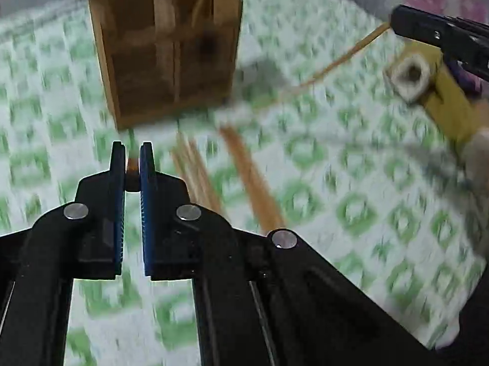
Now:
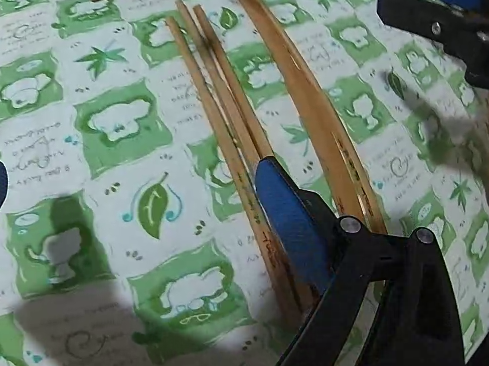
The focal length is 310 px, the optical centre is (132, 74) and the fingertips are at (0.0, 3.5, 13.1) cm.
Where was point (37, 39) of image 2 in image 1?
[84, 162]
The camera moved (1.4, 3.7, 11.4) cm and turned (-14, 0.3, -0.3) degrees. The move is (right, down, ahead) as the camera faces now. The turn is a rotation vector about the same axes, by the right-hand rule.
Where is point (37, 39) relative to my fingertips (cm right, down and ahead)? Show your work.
Match in image 1: (84, 162)
Lens distortion: small
Without the rotation = (84, 162) rotated by (14, -0.3, 0.3) degrees = (84, 84)
Disparity in x = 84 - 37 = 47 px
Pixels from centre = 84 - 132 = -48 px
Depth = (focal length * move right - pixels from centre * move ahead) / disparity = (310 * 1.4 - (-48) * 11.4) / 47 = (434 - (-547.2)) / 47 = 981.2 / 47 = 20.9 cm
Right of the camera ~ -6.7 cm
Down from the camera ~ -2.5 cm
Offset = (right, down, depth) - fingertips = (-6.7, -2.5, 20.9) - (0.0, 3.5, 13.1) = (-6.7, -6.0, 7.8) cm
Between the fingers? no
